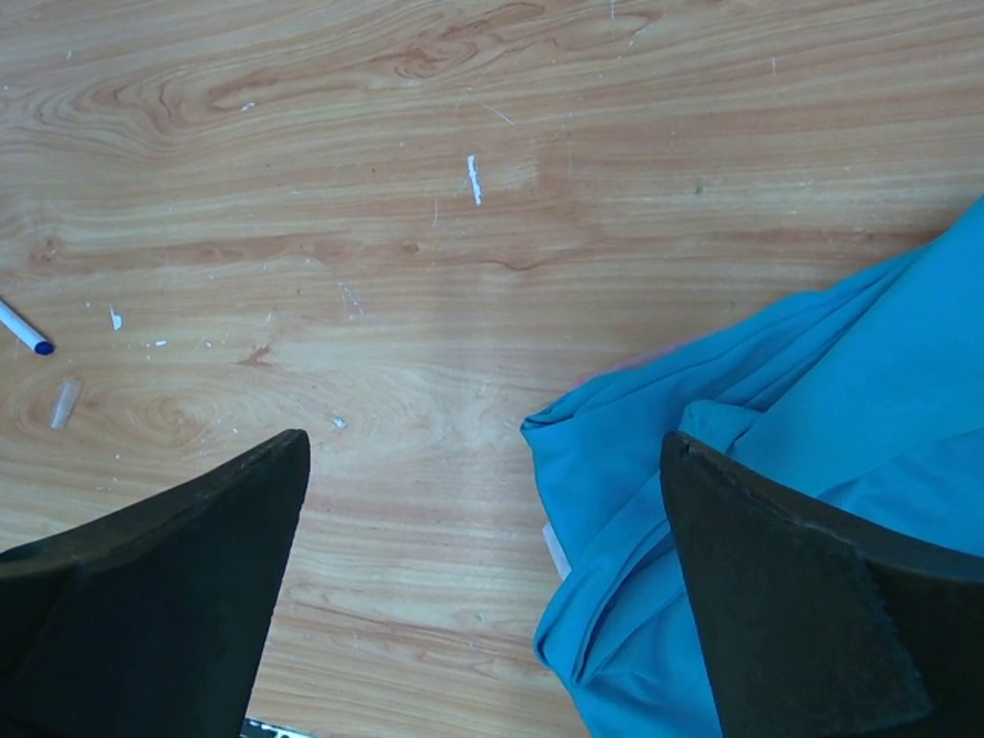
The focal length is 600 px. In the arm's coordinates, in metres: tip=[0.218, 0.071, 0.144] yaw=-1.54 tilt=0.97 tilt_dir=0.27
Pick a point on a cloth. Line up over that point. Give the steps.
Cloth: pixel (846, 392)
Going straight down, the gripper lands at: (549, 427)
Error right in the picture ≈ 0.105 m
Error up in the picture ≈ 0.014 m
Picture right, in the arm's axes = (cos(yaw), sin(yaw)) = (cos(-1.54), sin(-1.54)) = (0.031, -1.000)
Picture up, in the arm's axes = (-sin(yaw), cos(yaw)) = (1.000, 0.031)
Move = error right × picture right + error up × picture up = 0.105 × (0.031, -1.000) + 0.014 × (1.000, 0.031) = (0.017, -0.105) m
Goal = tip + move = (0.218, 0.071) + (0.017, -0.105) = (0.235, -0.034) m
Length of the move = √(0.017² + (-0.105)²) = 0.106 m
Lined up already (within 0.02 m)? 0.106 ≥ 0.02, so no
